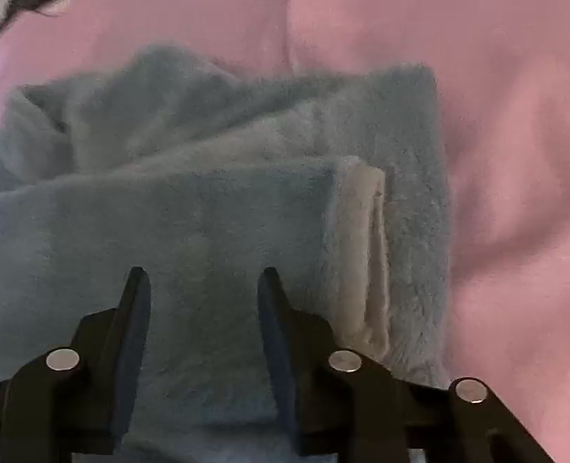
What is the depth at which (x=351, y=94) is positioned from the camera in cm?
17.0

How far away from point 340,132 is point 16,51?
0.417 metres

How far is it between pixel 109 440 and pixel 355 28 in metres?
0.222

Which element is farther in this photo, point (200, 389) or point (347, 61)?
point (347, 61)

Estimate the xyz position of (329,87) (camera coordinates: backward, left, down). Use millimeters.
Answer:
(-189, -22, -65)

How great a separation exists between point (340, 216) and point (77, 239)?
11.7 centimetres

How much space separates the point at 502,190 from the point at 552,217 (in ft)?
0.079

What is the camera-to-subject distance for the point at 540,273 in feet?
0.446

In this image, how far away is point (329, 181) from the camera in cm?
14.4

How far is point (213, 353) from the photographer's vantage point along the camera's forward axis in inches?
5.67

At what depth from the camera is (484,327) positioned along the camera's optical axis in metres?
0.136

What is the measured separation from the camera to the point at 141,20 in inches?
11.46

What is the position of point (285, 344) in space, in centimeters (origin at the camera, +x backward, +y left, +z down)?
(-9.1, -0.1, 2.4)

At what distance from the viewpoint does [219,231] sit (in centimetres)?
15.6

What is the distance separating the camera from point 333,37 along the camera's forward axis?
21.8 cm

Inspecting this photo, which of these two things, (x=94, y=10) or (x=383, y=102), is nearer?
(x=383, y=102)

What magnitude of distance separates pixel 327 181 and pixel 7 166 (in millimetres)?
231

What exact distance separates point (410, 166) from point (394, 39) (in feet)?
0.298

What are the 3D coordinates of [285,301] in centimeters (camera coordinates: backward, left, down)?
(-10.7, 0.0, 1.7)

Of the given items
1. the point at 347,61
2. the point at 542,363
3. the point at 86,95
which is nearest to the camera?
the point at 542,363

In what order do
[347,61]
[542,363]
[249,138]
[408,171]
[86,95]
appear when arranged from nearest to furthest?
[542,363]
[408,171]
[249,138]
[347,61]
[86,95]

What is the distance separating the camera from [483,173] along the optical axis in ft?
0.528

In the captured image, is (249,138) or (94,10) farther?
(94,10)
